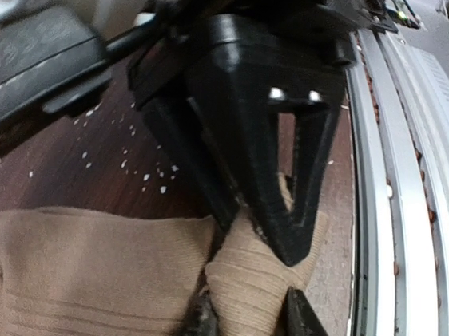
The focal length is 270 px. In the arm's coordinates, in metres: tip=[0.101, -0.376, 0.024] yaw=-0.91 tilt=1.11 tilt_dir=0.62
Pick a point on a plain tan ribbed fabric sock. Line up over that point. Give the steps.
Plain tan ribbed fabric sock: at (79, 278)
Going straight down, the gripper lands at: (251, 301)
Gap right in the picture ≈ -0.081 m
Gap up in the picture ≈ 0.003 m
Picture right, in the arm's axes = (cos(yaw), sin(yaw)) = (cos(-0.91), sin(-0.91)) = (0.614, -0.790)
Picture up, in the arm's axes = (-sin(yaw), cos(yaw)) = (0.790, 0.614)
Move = gap right × picture right + gap up × picture up = -0.081 × (0.614, -0.790) + 0.003 × (0.790, 0.614) = (-0.047, 0.066) m
Goal = tip + move = (0.101, -0.376) + (-0.047, 0.066) = (0.054, -0.310) m
Distance to move = √((-0.047)² + 0.066²) = 0.081 m
Lined up before the move (within 0.02 m)? 0.081 ≥ 0.02, so no
